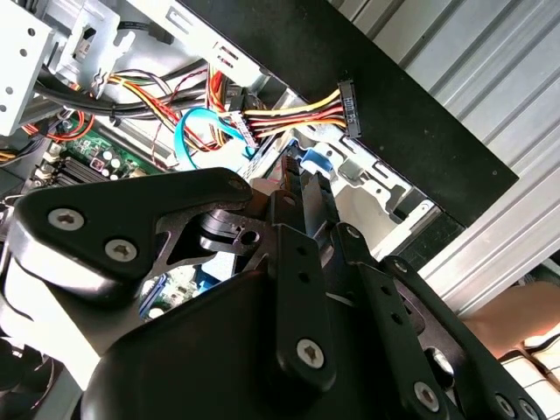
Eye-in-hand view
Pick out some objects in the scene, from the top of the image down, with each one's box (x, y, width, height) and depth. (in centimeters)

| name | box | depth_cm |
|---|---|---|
| silver metal bracket | [0, 0, 53, 136] | 15.1 |
| silver metal bracket | [43, 0, 93, 97] | 24.7 |
| black cable bundle | [34, 70, 171, 48] | 22.4 |
| blue cable | [174, 108, 70, 61] | 17.9 |
| green circuit board | [65, 131, 94, 47] | 32.3 |
| black cable bundle | [0, 136, 47, 32] | 31.3 |
| blue cable | [139, 274, 29, 44] | 40.0 |

